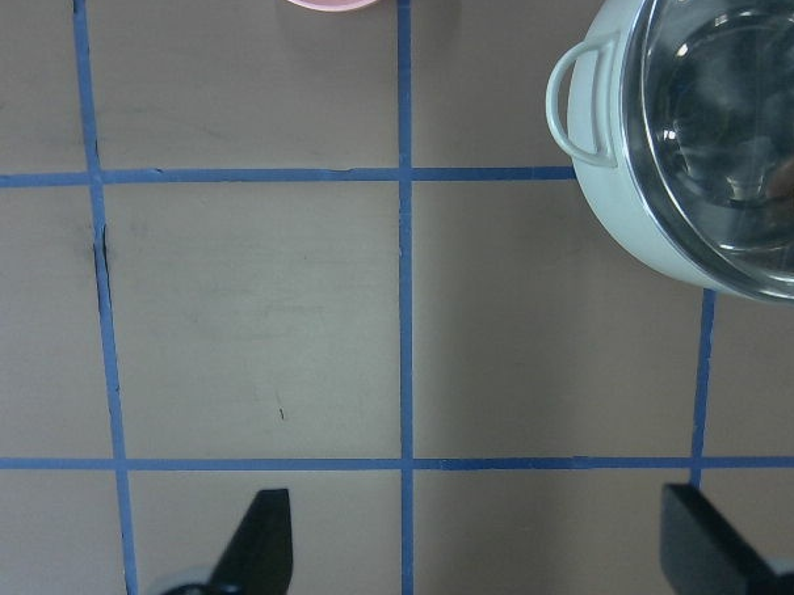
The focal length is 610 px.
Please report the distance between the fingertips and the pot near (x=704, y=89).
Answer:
361 mm
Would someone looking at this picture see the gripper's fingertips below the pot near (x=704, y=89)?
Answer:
yes
